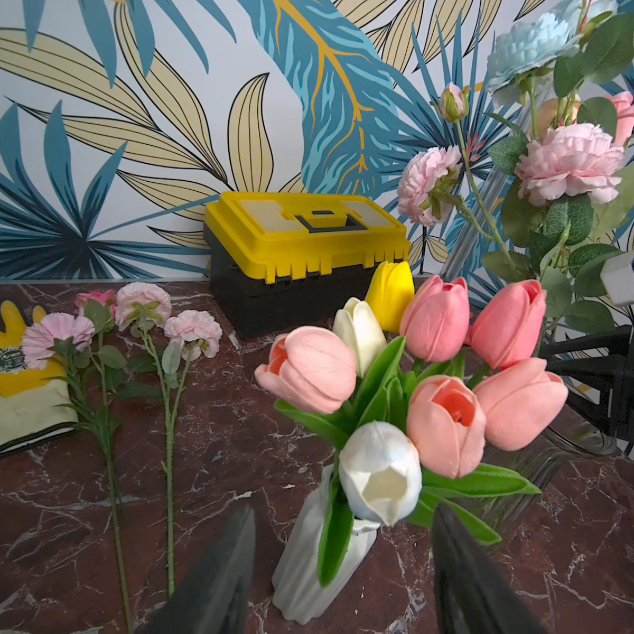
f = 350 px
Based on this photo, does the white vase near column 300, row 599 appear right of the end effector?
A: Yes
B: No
B
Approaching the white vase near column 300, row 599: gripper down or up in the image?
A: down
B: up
A
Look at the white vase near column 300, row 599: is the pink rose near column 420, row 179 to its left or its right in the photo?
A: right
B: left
A
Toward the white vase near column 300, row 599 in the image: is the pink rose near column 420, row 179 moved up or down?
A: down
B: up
A
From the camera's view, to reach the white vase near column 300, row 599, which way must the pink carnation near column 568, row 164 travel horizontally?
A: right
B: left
B
